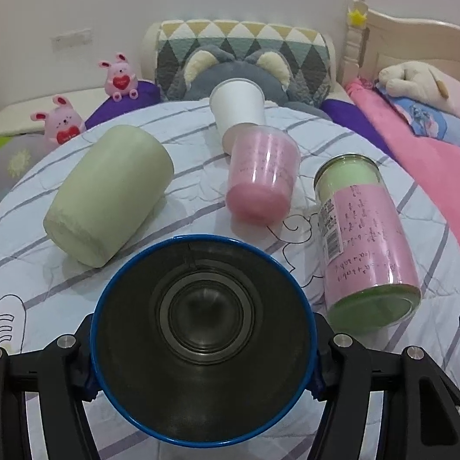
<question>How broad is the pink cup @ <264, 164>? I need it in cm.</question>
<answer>roughly 5.5 centimetres</answer>
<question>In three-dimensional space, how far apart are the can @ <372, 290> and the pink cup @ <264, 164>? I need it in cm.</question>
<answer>roughly 12.6 centimetres</answer>
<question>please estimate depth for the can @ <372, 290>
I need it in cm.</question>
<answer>roughly 12.1 centimetres</answer>
